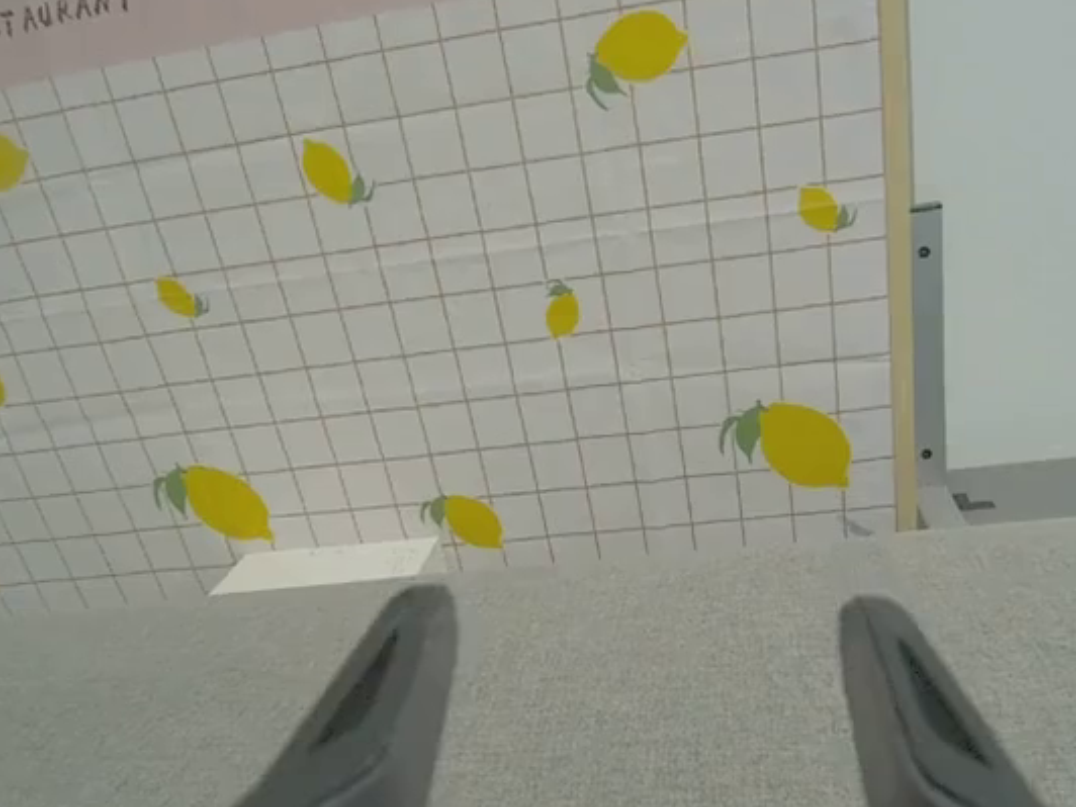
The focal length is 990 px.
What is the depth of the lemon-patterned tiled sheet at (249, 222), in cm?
92.3
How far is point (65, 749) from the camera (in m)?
0.366
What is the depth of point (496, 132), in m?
0.827
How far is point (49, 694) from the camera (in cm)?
41.0
